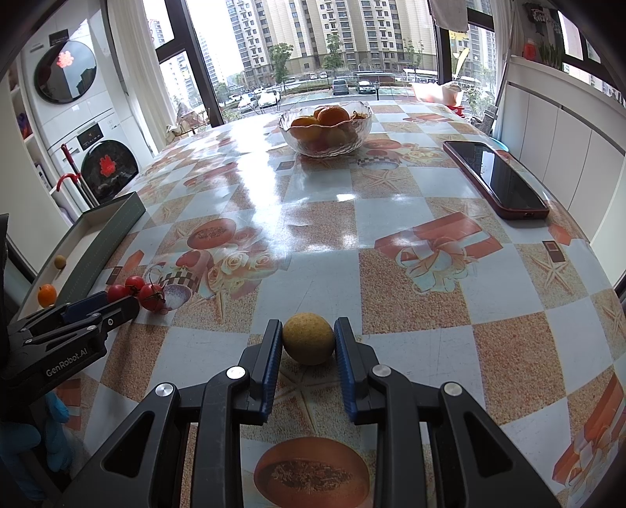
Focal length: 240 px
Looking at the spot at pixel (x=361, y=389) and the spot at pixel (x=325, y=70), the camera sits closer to the spot at pixel (x=361, y=389).
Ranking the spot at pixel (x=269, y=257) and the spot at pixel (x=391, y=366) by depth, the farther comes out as the spot at pixel (x=269, y=257).
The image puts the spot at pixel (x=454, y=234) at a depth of 6.3 inches.
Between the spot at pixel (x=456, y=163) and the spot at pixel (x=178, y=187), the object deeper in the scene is the spot at pixel (x=178, y=187).
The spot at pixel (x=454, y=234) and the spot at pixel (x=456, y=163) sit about 5.5 inches from each other.
